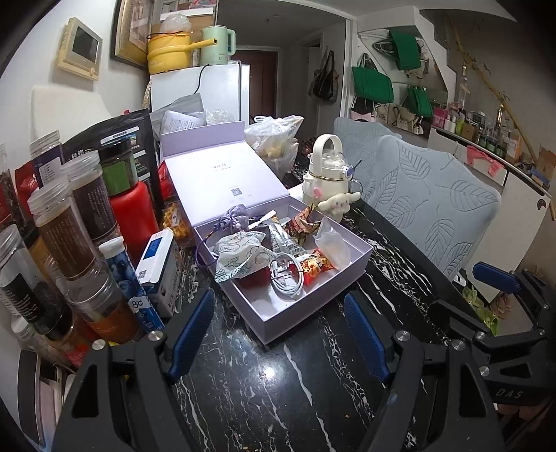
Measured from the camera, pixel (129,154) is 25 centimetres away.
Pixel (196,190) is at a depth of 40 centimetres.
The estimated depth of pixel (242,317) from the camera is 28 centimetres.
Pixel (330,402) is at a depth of 19 centimetres.
